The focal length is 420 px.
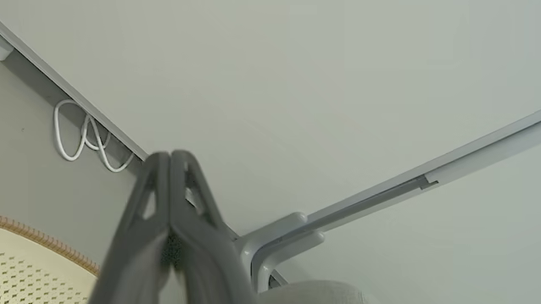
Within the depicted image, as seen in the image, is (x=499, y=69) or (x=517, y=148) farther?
(x=517, y=148)

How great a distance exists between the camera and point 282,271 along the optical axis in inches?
43.28

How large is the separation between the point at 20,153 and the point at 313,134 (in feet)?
1.750

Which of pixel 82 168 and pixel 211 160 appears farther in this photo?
pixel 211 160

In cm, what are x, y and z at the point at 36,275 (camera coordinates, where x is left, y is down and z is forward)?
(27.5, 15.0, 45.6)

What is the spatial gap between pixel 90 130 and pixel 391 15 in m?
0.597

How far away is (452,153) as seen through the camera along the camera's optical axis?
2.884 ft

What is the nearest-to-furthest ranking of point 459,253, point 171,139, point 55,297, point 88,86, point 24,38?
point 55,297 → point 24,38 → point 88,86 → point 171,139 → point 459,253

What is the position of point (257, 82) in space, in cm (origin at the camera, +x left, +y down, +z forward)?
(2.3, -12.4, 74.5)

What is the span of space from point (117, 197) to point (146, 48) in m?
0.311

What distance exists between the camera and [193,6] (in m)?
0.646

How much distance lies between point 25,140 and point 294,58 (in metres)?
0.486

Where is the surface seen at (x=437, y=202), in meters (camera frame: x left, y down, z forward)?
(-0.344, 0.105, 0.959)

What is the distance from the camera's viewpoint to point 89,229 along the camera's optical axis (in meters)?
0.695

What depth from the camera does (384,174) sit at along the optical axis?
0.903 m

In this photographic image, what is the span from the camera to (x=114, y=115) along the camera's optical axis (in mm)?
763

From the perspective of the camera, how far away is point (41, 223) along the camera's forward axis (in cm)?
60.8

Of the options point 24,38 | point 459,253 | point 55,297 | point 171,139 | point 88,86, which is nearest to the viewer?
point 55,297

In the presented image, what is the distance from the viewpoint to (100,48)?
0.675 m

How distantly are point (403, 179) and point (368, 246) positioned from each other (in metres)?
0.214

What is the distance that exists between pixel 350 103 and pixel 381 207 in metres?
0.284

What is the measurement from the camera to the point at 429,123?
83.0 cm

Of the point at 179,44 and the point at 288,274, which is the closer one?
the point at 179,44
